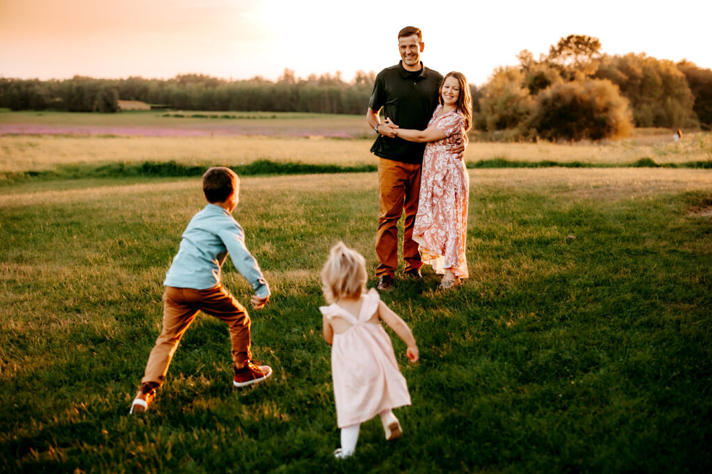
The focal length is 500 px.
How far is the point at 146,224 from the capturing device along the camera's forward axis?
9962 millimetres

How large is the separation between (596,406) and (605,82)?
166 feet

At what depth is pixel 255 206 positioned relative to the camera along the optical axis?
11.5 metres

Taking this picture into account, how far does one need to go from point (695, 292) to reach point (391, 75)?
434 centimetres

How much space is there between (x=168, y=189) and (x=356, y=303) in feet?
44.0

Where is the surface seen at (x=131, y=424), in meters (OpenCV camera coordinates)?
(-1.68, 1.40, 3.77)

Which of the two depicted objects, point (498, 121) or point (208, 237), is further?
point (498, 121)

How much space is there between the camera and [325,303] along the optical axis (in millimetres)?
5973

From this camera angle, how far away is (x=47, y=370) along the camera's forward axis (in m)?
4.66

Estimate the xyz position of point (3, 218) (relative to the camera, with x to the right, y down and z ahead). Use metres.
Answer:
(-7.64, -0.40, 10.90)

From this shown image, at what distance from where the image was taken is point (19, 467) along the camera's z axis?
10.9 ft

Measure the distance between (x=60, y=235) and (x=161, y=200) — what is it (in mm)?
3220

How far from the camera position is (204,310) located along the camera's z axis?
4.01 metres

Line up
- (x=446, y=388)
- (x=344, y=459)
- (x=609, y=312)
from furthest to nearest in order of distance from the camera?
(x=609, y=312)
(x=446, y=388)
(x=344, y=459)

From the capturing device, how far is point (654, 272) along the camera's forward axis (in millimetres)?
6336

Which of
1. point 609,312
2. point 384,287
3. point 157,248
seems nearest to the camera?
point 609,312

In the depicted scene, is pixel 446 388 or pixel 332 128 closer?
pixel 446 388

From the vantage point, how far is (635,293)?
5704 mm

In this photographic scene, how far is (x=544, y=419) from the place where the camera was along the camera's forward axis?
11.7ft

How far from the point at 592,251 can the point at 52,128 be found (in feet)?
162

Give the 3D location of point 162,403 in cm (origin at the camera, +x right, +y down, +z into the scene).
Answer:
(-156, 134, 406)

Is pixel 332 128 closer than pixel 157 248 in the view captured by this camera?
No

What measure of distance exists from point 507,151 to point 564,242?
1868cm
